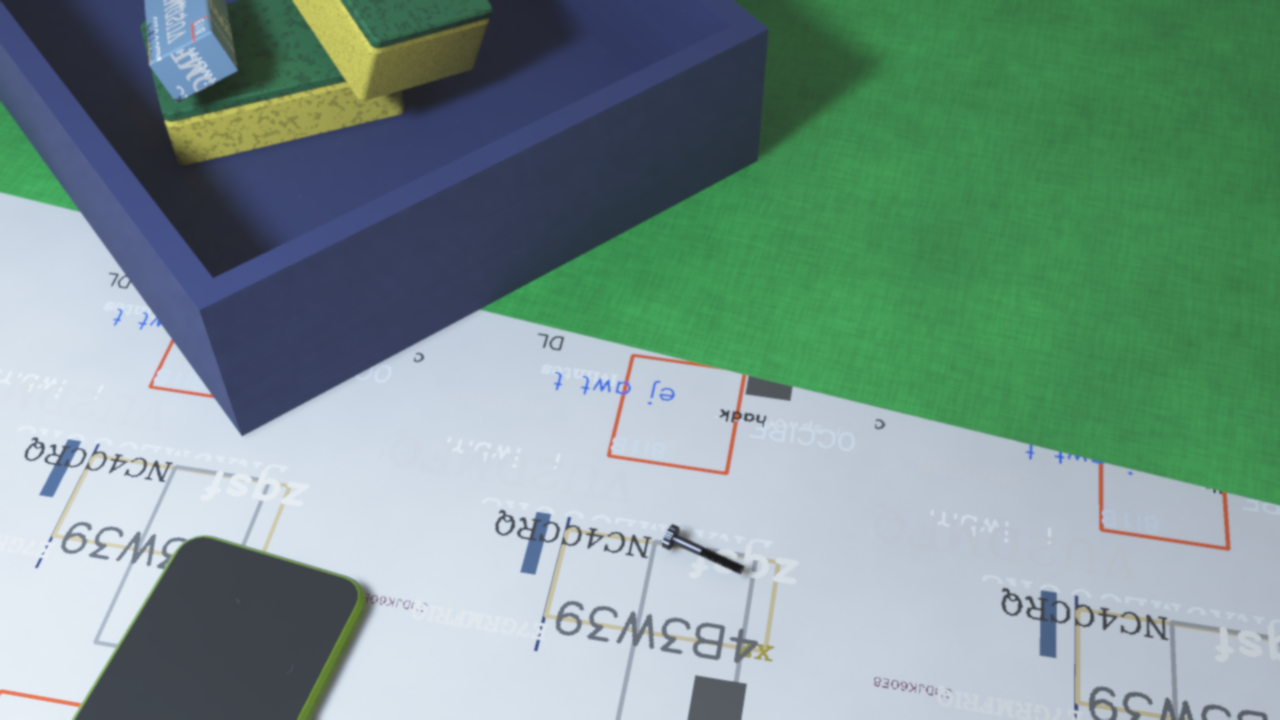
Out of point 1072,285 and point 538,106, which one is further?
point 538,106

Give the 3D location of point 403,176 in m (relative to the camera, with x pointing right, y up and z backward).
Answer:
(-0.106, 0.082, -0.686)

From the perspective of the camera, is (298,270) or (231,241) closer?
(298,270)

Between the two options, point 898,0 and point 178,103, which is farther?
point 898,0

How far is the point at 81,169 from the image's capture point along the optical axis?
2.010 feet

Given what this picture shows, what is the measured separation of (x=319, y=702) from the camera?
0.526 meters

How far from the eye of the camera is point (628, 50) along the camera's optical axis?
72.5cm

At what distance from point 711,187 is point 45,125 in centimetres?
28.4

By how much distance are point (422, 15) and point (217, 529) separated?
233 millimetres

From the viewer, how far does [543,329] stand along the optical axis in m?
0.635

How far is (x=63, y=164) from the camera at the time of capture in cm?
64.8

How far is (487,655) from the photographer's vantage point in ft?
1.770

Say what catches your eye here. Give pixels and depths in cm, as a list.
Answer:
- box [189,44]: 63.4 cm

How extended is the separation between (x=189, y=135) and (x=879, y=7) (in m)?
0.339

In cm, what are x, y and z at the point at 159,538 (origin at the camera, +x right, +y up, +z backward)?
(-17.8, -6.6, -57.0)

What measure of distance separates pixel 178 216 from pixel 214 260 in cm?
3.3

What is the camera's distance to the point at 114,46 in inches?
29.24

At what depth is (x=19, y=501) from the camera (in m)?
0.581
